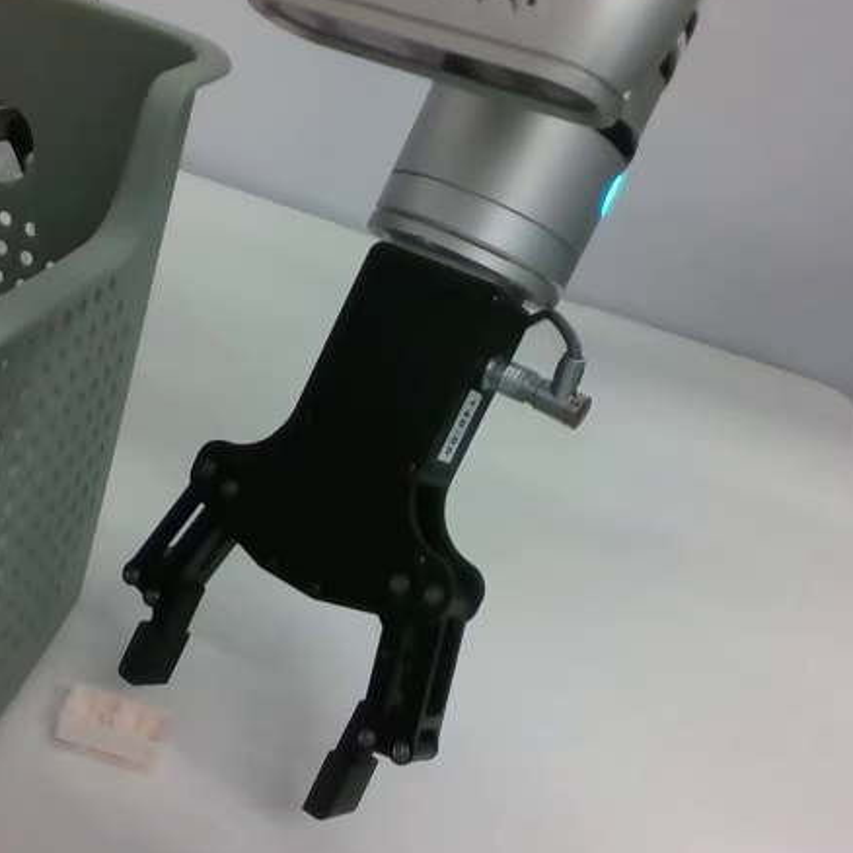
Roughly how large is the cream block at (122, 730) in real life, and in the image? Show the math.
True span ≈ 3.1 cm
Endpoints: (63, 707), (159, 745)
Apparent span = sqrt((159 - 63)^2 + (745 - 707)^2) = 103 px
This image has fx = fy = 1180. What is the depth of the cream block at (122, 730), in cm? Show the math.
Depth = focal length * true span / apparent span = 1180 * 3.1 / 103 = 35.5 cm
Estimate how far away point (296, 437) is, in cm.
31.3
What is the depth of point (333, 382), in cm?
30.6
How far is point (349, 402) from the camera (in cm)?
30.4
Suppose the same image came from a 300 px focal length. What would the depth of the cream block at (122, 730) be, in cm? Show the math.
Depth = focal length * true span / apparent span = 300 * 3.1 / 103 = 9.0 cm
